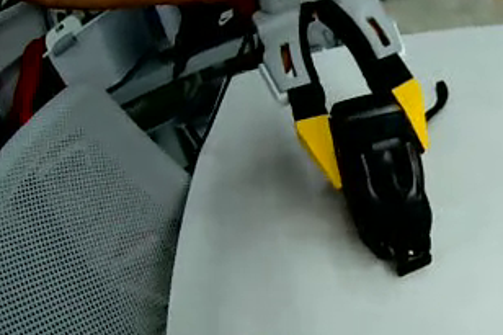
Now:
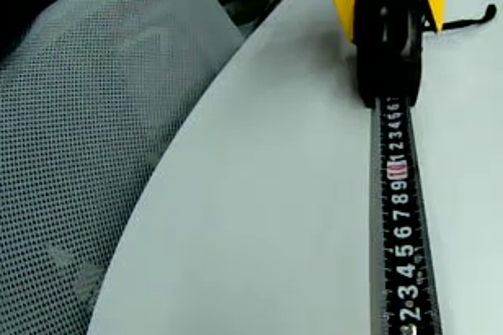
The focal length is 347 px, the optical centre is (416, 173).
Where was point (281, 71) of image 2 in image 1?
[250, 216]
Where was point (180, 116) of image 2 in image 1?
[153, 288]
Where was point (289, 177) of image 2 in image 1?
out of view
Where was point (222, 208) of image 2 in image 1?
out of view
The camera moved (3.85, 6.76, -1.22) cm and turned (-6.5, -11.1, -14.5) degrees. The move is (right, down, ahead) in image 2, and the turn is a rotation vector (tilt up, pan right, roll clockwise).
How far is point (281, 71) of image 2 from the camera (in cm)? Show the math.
Same point in image 1: (250, 216)
Lens distortion: too large to triangulate
Depth ≈ 27.8 cm
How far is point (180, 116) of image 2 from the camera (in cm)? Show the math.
Same point in image 1: (153, 288)
Lens distortion: too large to triangulate
Depth ≈ 26.0 cm
